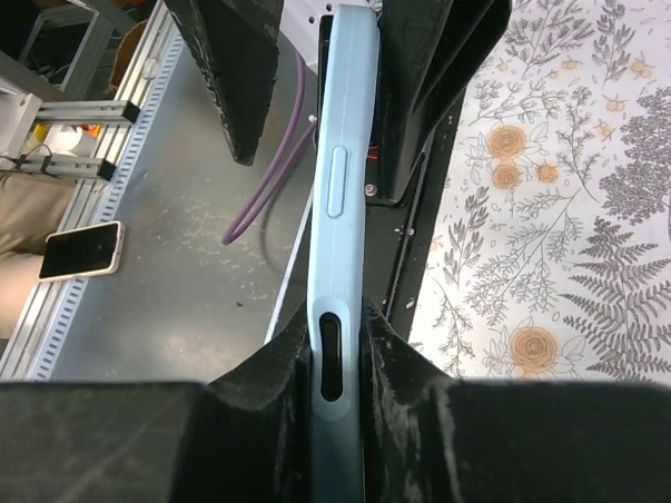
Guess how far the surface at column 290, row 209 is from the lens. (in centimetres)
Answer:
Close to 54.2 centimetres.
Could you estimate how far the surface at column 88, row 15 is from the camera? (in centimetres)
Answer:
Close to 206.7 centimetres.
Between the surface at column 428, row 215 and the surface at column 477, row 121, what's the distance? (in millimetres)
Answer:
Best guess: 118 millimetres.
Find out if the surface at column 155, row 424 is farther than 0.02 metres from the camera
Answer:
yes
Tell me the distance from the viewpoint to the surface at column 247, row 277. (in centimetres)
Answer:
I'd estimate 53.6 centimetres.
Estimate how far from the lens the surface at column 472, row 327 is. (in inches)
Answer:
Approximately 16.3 inches.
